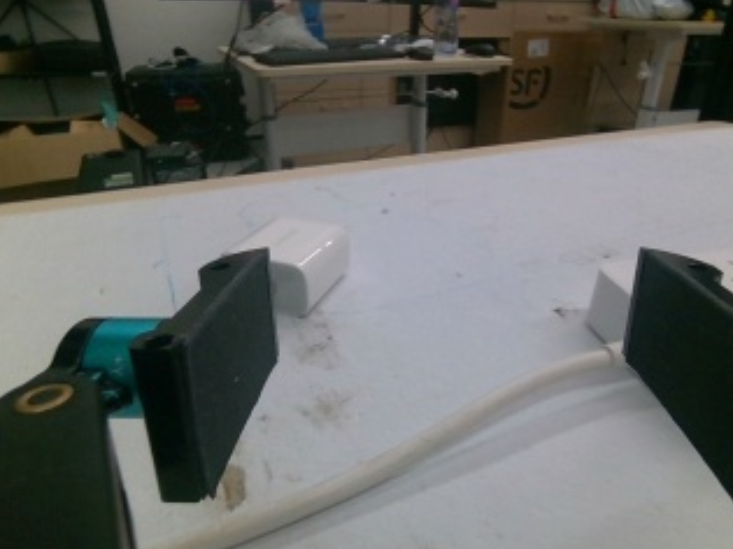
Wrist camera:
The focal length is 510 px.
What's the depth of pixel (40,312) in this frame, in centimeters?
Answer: Along the camera's viewing axis, pixel (40,312) is 25 centimeters out.
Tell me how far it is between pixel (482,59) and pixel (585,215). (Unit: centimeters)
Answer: The actual distance between pixel (482,59) and pixel (585,215) is close to 142 centimeters.
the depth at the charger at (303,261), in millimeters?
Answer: Looking through the camera, the charger at (303,261) is about 234 millimeters away.
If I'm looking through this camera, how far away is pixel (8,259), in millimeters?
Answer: Pixel (8,259) is at a depth of 300 millimeters.
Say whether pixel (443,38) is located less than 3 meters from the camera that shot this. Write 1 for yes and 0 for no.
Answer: 1
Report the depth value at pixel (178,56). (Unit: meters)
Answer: Pixel (178,56) appears at a camera distance of 2.47 meters.
